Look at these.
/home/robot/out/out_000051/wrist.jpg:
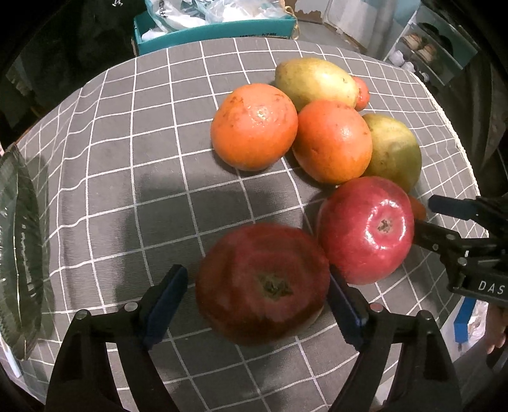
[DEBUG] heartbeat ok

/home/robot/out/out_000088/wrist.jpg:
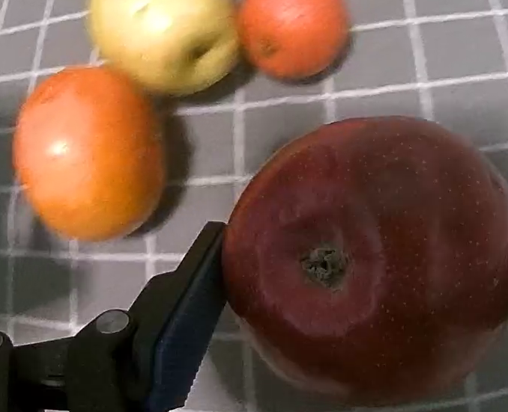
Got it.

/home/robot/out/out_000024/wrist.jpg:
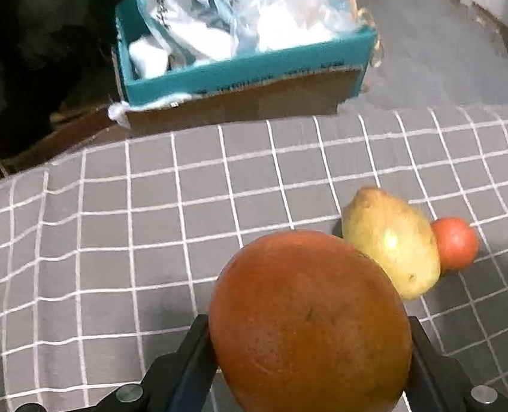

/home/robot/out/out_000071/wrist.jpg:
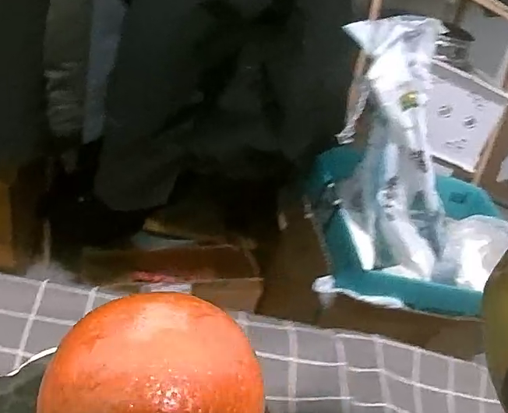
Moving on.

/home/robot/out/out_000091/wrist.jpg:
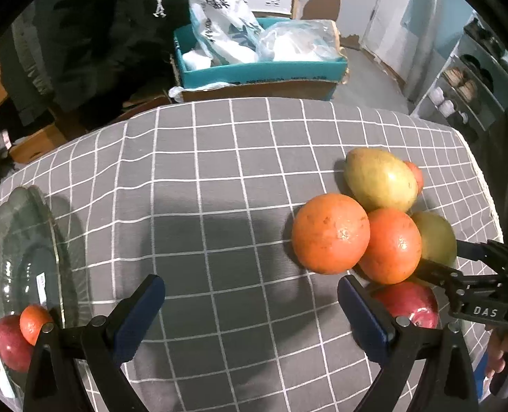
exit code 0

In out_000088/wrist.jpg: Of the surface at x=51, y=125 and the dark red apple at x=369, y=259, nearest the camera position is the dark red apple at x=369, y=259.
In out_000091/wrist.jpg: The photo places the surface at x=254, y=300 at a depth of 0.15 meters.
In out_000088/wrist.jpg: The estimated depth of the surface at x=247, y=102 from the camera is 0.20 meters.
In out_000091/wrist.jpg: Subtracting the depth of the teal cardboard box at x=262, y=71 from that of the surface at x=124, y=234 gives -0.18 meters.
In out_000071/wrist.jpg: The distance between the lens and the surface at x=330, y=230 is 0.60 meters.
